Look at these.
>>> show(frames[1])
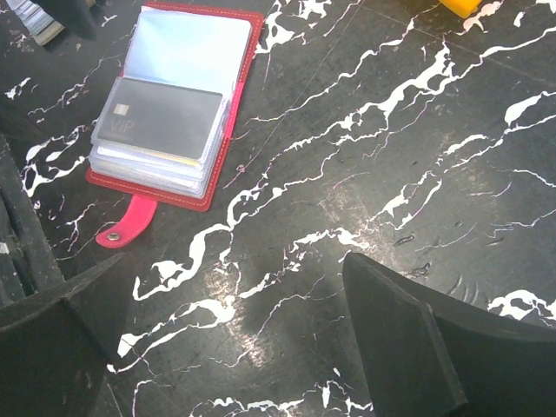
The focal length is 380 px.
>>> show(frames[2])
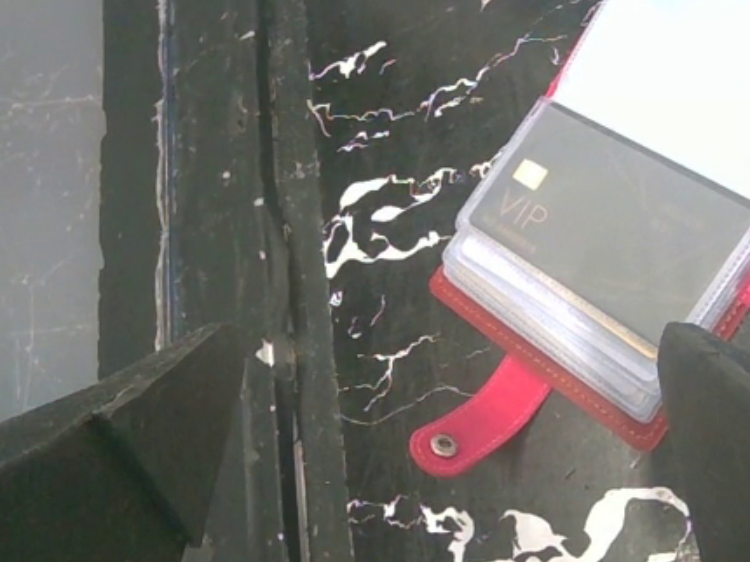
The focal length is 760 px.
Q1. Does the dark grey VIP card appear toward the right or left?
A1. right

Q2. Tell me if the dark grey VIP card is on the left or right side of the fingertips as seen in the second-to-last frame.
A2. left

